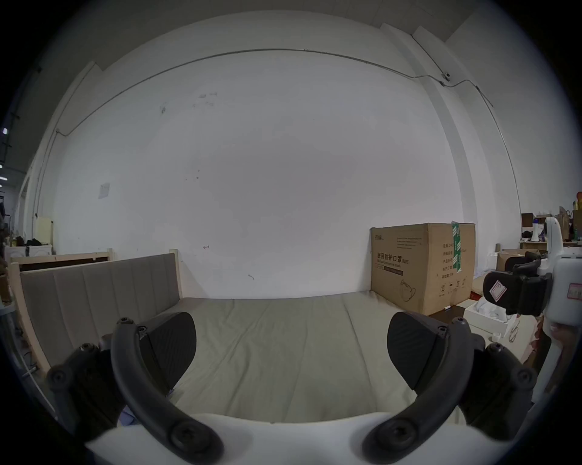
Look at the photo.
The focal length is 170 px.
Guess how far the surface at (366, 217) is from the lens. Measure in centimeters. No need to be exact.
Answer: 127 cm.
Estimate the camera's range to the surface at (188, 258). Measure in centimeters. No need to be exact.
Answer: 116 cm.
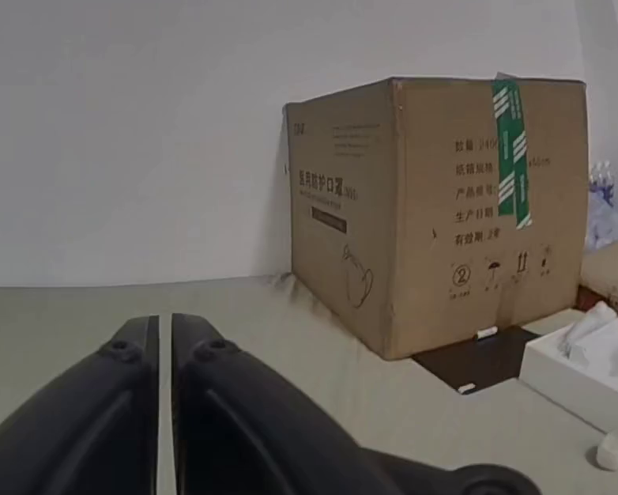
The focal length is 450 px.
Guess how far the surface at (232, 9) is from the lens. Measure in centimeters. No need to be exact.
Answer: 114 cm.
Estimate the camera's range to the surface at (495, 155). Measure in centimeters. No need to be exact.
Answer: 81 cm.
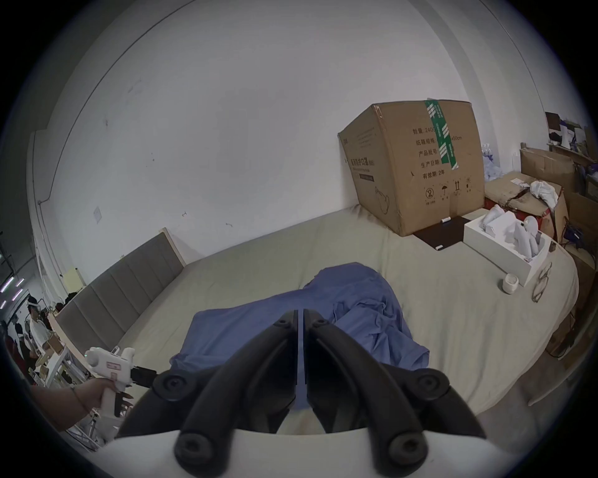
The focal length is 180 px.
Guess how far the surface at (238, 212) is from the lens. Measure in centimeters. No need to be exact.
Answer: 120 cm.
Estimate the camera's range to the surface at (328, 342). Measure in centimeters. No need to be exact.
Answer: 7 cm.
